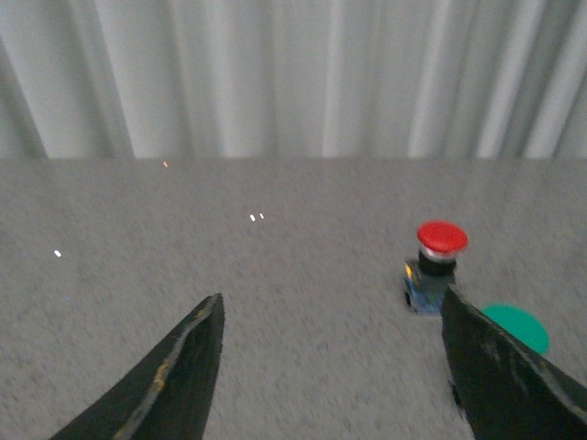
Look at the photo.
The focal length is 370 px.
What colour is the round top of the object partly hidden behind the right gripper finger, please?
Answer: It's green.
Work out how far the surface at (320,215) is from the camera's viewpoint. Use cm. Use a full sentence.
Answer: The scene depth at the surface at (320,215) is 46.4 cm.
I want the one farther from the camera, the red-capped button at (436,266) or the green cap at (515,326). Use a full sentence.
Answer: Between the red-capped button at (436,266) and the green cap at (515,326), the object deeper in the scene is the red-capped button.
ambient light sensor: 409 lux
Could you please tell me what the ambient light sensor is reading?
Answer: 409 lux
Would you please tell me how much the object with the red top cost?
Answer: Sorry, the photo can't show its price.
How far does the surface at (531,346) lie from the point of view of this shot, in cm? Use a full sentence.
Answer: In this image, the depth of the surface at (531,346) is roughly 19.4 cm.
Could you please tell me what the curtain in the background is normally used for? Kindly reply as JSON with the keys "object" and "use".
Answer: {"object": "curtain", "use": "blocking light or screening off an area"}
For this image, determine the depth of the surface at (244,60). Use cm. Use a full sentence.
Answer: From the viewpoint of this photo, the surface at (244,60) is 54.0 cm away.
